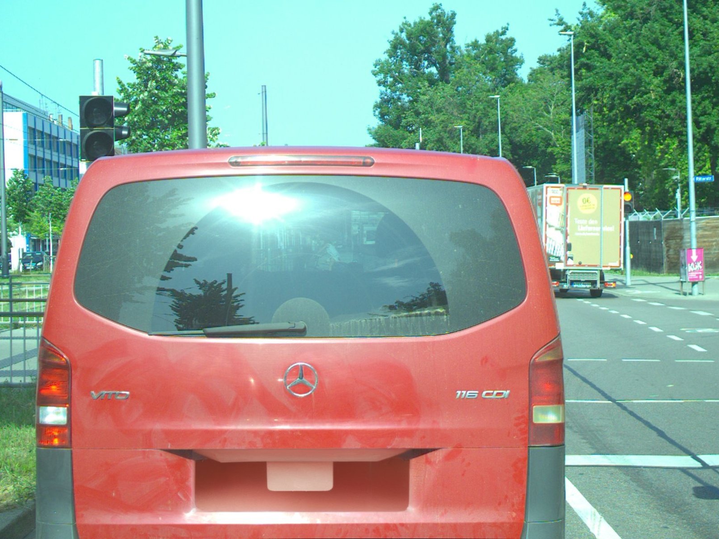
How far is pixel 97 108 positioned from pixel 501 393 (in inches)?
501

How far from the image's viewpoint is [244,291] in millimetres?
4948

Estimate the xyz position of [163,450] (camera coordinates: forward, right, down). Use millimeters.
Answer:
(4974, -630, 581)

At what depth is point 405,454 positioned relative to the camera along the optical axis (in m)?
4.97

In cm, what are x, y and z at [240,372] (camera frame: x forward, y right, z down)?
(512, -40, 34)

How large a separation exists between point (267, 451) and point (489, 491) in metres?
0.73

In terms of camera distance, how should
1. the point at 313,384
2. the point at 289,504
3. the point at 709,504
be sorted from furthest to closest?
1. the point at 709,504
2. the point at 289,504
3. the point at 313,384

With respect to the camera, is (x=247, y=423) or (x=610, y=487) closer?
(x=247, y=423)

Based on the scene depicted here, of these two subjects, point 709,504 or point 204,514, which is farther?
point 709,504

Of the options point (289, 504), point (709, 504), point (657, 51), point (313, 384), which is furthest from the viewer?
point (657, 51)

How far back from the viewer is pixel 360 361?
4.97 m

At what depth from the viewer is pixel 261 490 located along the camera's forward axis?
5138 millimetres

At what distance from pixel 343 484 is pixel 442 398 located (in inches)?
17.9

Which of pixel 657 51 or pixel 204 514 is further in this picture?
pixel 657 51

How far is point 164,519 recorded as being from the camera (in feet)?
16.4

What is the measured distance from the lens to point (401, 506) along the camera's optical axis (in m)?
5.01

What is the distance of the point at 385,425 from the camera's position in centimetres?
498

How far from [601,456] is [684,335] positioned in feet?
45.0

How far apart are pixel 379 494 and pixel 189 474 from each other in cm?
65

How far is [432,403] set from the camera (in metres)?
4.98

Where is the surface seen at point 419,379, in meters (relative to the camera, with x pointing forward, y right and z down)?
(4.94, 0.19, 0.35)

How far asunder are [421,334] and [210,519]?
908 mm

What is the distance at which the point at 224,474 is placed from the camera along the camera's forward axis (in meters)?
5.04
